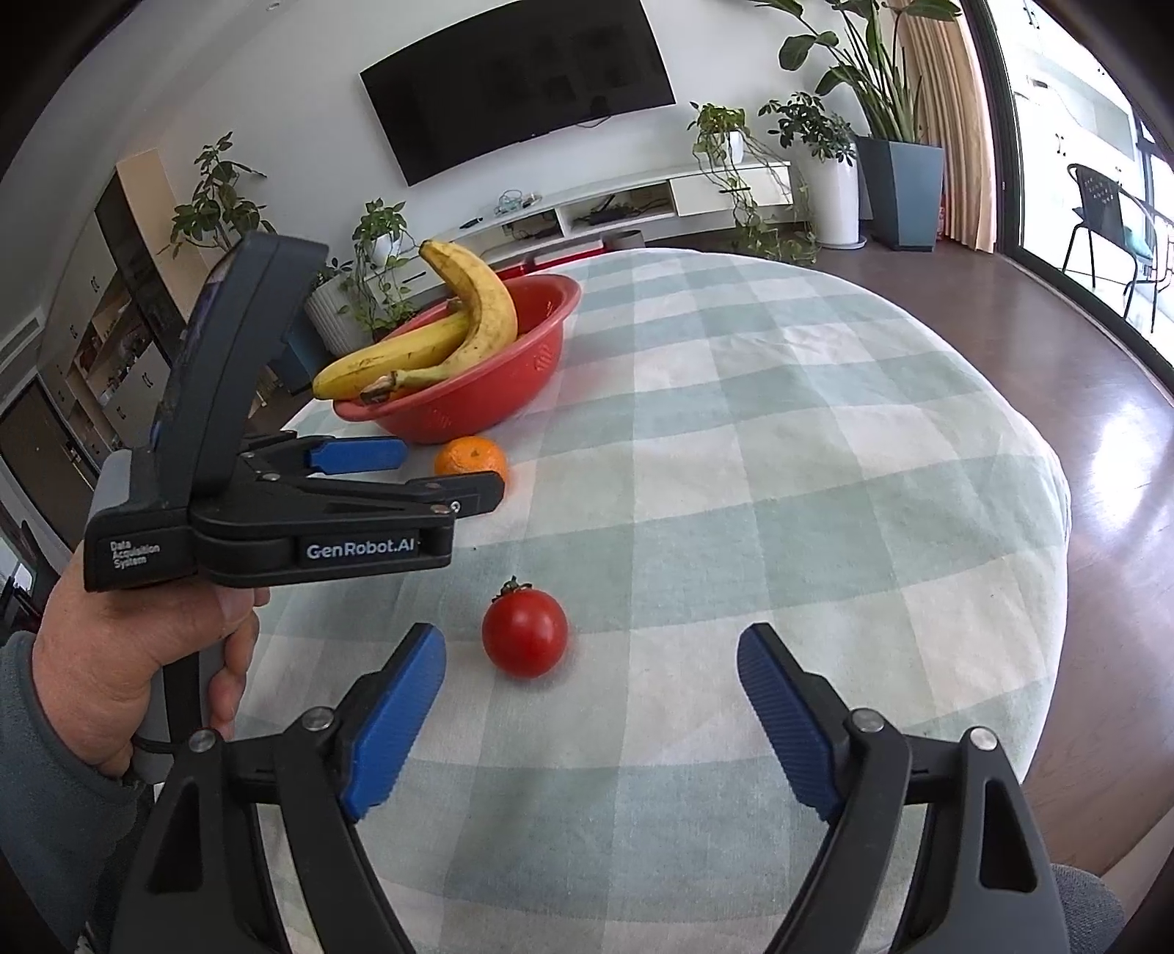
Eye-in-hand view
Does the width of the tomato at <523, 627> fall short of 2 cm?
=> No
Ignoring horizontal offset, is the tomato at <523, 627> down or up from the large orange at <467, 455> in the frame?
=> down
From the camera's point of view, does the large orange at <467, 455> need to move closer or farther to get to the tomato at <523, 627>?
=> closer
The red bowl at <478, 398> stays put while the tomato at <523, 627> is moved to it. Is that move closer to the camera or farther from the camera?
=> farther
